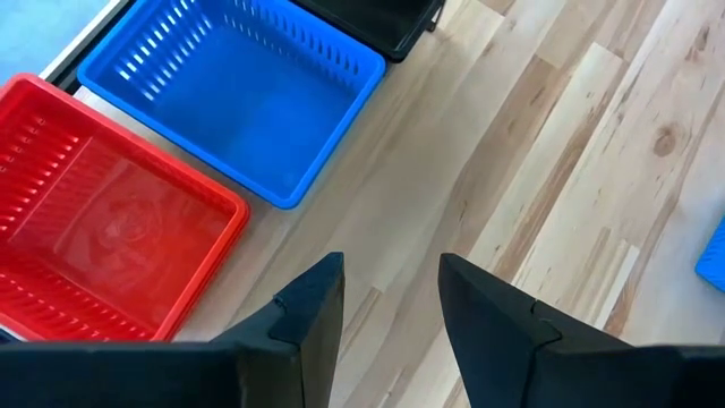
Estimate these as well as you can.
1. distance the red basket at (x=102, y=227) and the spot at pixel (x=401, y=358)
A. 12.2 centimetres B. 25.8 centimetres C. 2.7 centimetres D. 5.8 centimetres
B
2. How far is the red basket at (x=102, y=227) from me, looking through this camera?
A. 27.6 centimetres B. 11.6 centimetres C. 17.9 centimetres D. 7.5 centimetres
A
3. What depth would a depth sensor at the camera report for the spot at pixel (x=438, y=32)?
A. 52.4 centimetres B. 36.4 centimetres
B
